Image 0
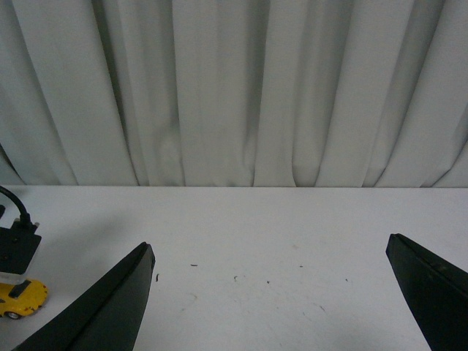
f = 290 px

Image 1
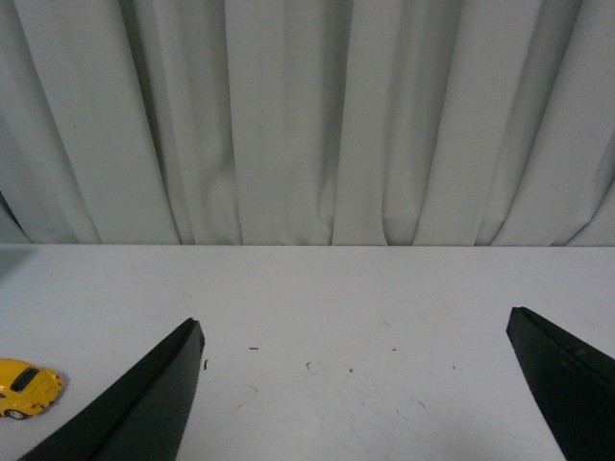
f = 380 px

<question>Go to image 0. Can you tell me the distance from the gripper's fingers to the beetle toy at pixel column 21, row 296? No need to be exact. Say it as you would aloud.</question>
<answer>thirty-eight centimetres</answer>
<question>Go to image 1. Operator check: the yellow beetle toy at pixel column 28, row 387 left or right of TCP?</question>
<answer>left</answer>
